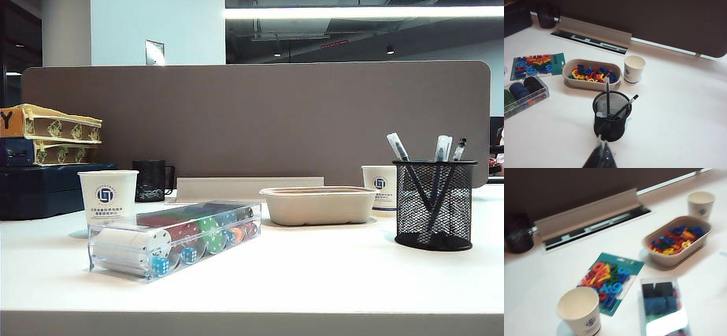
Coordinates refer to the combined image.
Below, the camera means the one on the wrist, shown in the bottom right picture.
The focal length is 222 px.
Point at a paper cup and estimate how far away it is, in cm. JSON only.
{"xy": [579, 311], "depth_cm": 44.6}
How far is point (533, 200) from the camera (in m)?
0.69
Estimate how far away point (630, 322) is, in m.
0.44
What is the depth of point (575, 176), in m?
0.70
